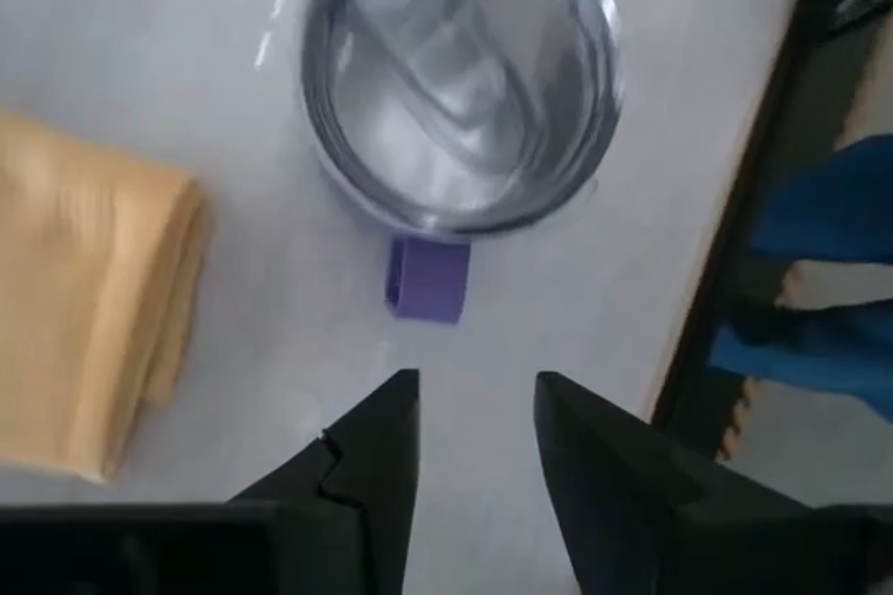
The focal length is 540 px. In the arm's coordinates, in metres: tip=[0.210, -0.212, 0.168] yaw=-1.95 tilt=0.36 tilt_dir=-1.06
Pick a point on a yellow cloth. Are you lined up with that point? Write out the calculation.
Yellow cloth: at (51, 228)
Going straight down, the gripper lands at: (376, 316)
Error right in the image ≈ -0.135 m
Error up in the image ≈ 0.041 m
Image right, in the arm's axes = (cos(yaw), sin(yaw)) = (cos(-1.95), sin(-1.95)) = (-0.370, -0.929)
Image up, in the arm's axes = (-sin(yaw), cos(yaw)) = (0.929, -0.370)
Move = error right × image right + error up × image up = -0.135 × (-0.370, -0.929) + 0.041 × (0.929, -0.370) = (0.088, 0.110) m
Target = tip + move = (0.210, -0.212) + (0.088, 0.110) = (0.298, -0.102) m
Distance to move = √(0.088² + 0.110²) = 0.141 m
Lined up (within 0.02 m)? 0.141 ≥ 0.02, so no
